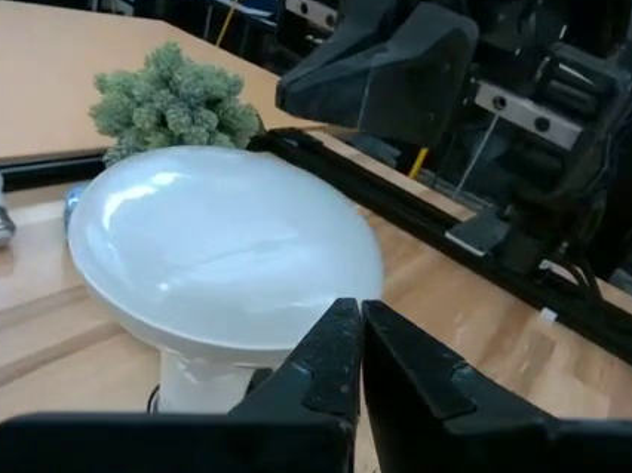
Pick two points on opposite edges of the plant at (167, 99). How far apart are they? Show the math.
Real span ≈ 13.2 cm
Edge pixels: (90, 110), (240, 90)
Apparent span = √((240 − 90)² + (110 − 90)²) = 151 px
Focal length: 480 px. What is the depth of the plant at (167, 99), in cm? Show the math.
Distance = focal length × real span ÷ apparent span = 480 × 13.2 ÷ 151 = 42.0 cm
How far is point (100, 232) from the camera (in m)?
0.133
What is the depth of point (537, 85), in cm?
19.6
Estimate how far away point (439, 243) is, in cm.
56.0
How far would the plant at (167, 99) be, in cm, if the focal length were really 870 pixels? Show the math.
Distance = focal length × real span ÷ apparent span = 870 × 13.2 ÷ 151 = 76.1 cm
